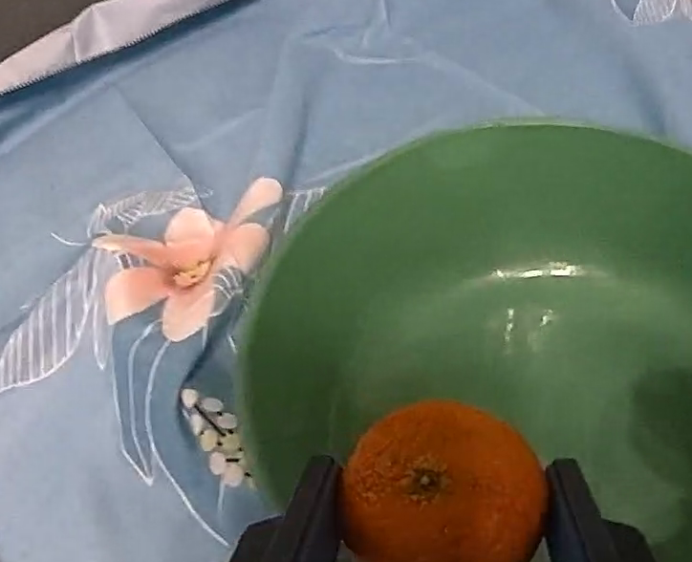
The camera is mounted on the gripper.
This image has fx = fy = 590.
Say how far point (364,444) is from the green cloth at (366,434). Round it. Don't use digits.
no green cloth in this image
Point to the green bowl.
(544,238)
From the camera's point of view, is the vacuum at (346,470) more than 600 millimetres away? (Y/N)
vacuum not found
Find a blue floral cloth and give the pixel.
(66,162)
